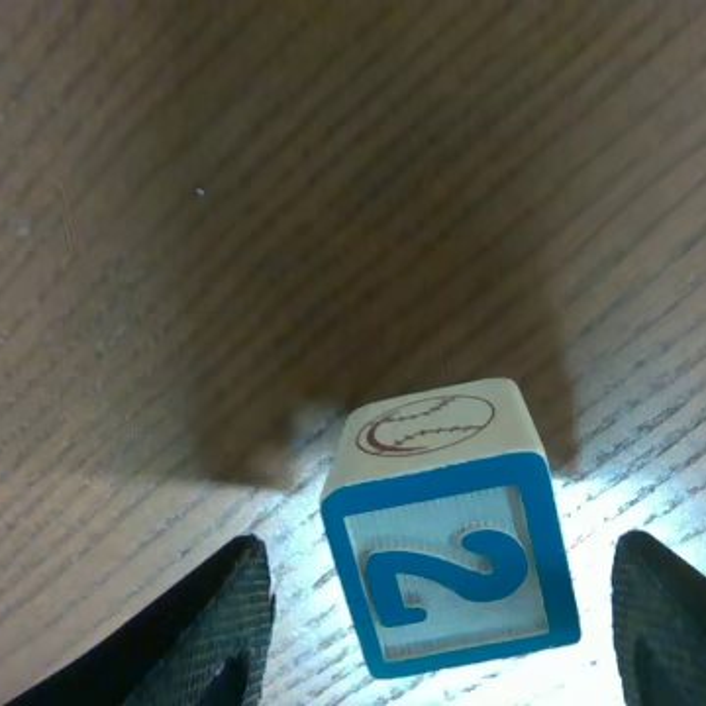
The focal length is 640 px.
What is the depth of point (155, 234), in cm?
10.1
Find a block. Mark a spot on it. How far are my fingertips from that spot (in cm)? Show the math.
Where the fingertips would meet: at (432, 584), depth ≈ 9.5 cm
Block: at (436, 493), depth ≈ 7.8 cm
Ahead = object depth - fingertip depth = 7.8 - 9.5 = -1.7 cm
Right of the fingertips ≈ 0.1 cm
Down from the fingertips ≈ -1.7 cm
Straight-line distance = √(ahead² + right² + down²) = √((-1.7)² + 0.1² + (-1.7)²) = 2.4 cm
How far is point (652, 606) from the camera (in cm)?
7.4
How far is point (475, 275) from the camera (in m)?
0.103
